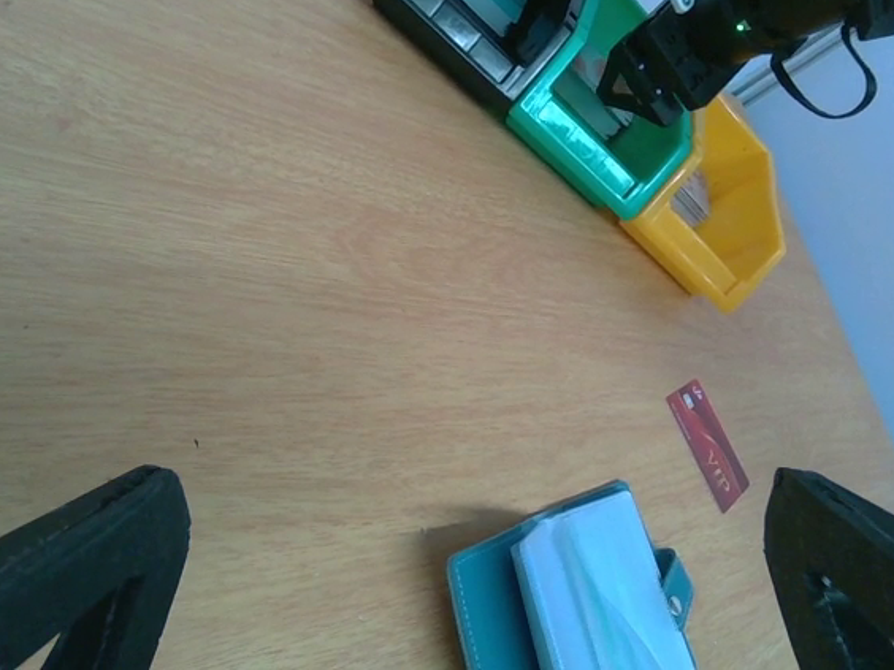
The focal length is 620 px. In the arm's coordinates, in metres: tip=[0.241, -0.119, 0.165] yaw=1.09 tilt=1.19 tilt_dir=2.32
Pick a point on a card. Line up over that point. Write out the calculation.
Card: pixel (690, 404)
Spot straight below the gripper: (161, 609)
Gap right in the image ≈ 0.321 m
Gap up in the image ≈ 0.163 m
Image right, in the arm's axes = (cos(yaw), sin(yaw)) = (cos(1.09), sin(1.09)) = (0.462, 0.887)
Image up, in the arm's axes = (-sin(yaw), cos(yaw)) = (-0.887, 0.462)
Move = gap right × image right + gap up × image up = 0.321 × (0.462, 0.887) + 0.163 × (-0.887, 0.462) = (0.004, 0.360) m
Goal = tip + move = (0.241, -0.119) + (0.004, 0.360) = (0.245, 0.241) m
Length of the move = √(0.004² + 0.360²) = 0.360 m
Lined up before the move (within 0.02 m)? 0.360 ≥ 0.02, so no
